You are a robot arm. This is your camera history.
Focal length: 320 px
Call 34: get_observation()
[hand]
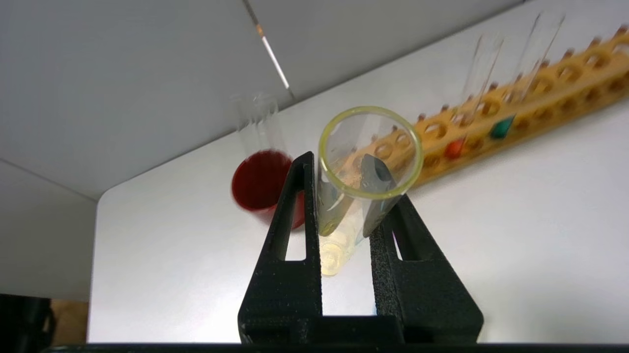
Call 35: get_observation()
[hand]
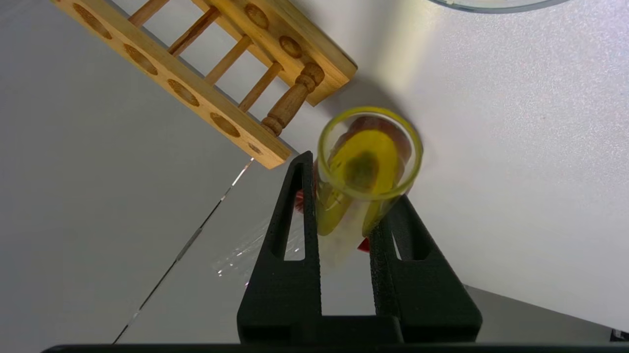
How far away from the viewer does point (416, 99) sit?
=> Approx. 21.4cm
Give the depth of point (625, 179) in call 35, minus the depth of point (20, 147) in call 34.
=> -26.7cm
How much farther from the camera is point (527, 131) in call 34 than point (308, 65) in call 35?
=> 16.4cm
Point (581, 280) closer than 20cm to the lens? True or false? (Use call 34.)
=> False
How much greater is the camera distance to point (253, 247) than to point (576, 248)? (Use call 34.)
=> Approx. 10.2cm
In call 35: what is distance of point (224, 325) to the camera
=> Approx. 38.4cm
